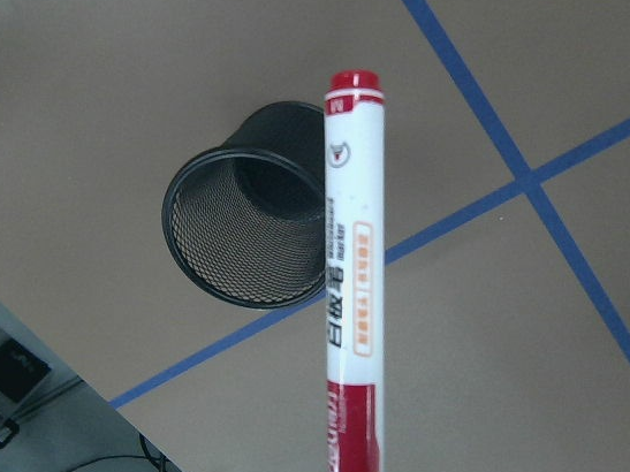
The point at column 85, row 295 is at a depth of 0.431m.
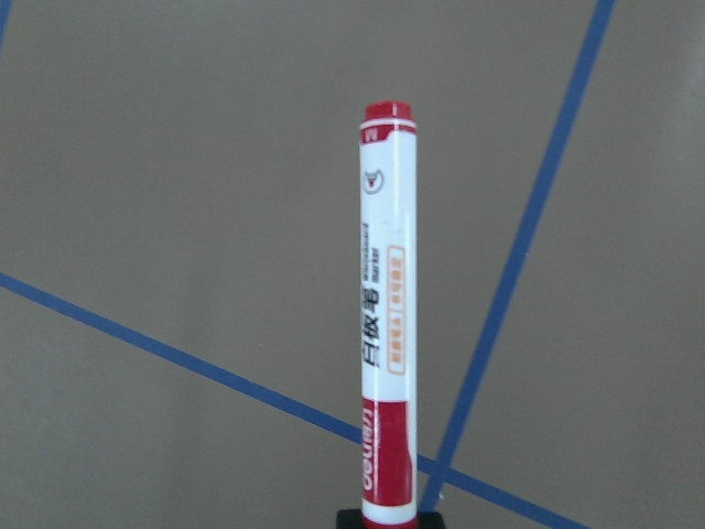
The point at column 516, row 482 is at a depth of 0.325m.
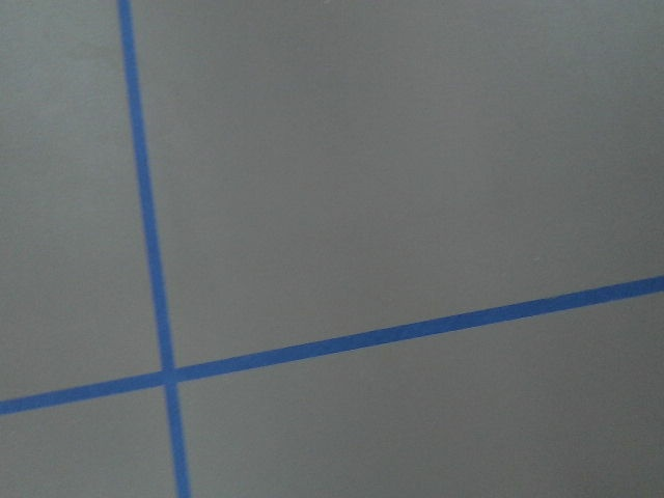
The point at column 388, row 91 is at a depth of 0.347m.
